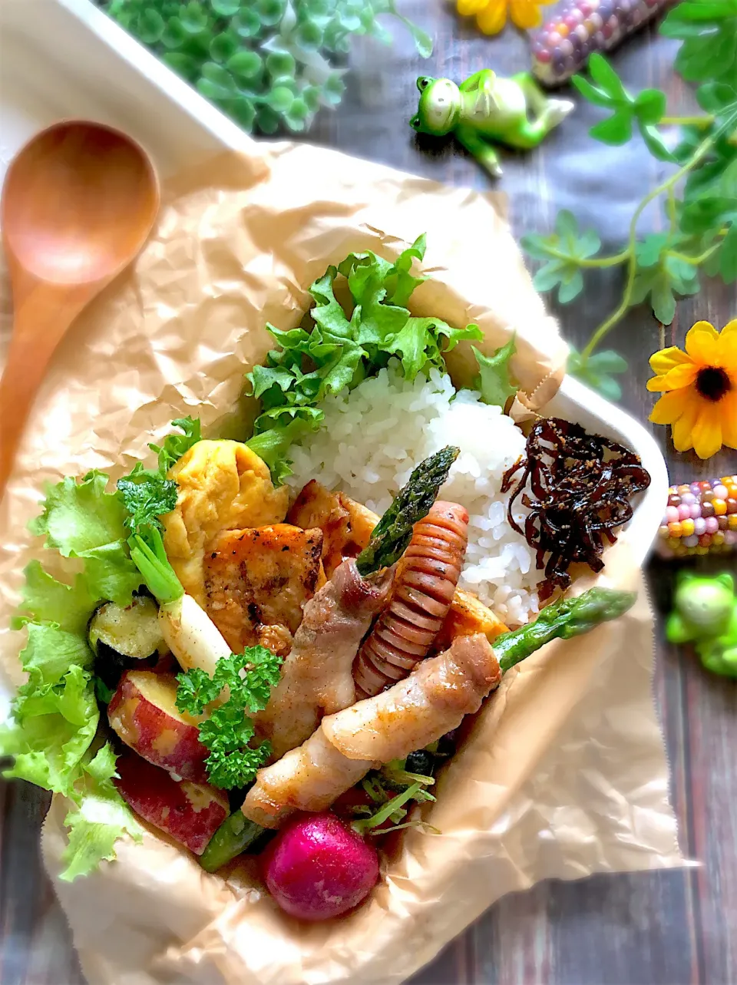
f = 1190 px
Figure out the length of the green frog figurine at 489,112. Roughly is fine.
5 cm
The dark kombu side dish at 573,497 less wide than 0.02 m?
No
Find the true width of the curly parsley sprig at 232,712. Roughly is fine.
2 cm
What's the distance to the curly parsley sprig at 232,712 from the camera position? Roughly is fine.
31 cm
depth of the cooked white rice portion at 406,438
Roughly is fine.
34 cm
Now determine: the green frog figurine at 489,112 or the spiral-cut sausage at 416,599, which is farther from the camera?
The green frog figurine
